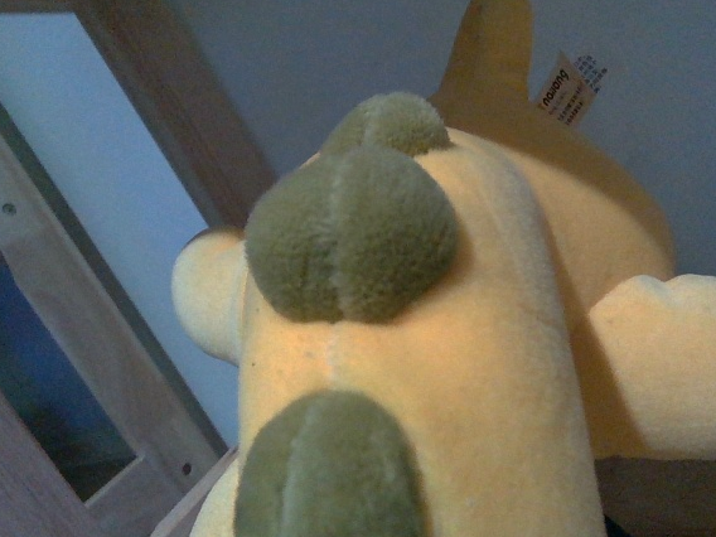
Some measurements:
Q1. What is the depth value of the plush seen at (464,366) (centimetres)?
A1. Looks like 6.1 centimetres.

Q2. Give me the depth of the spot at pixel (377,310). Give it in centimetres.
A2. It's 6.2 centimetres away.

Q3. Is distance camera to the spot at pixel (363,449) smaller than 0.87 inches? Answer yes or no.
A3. no

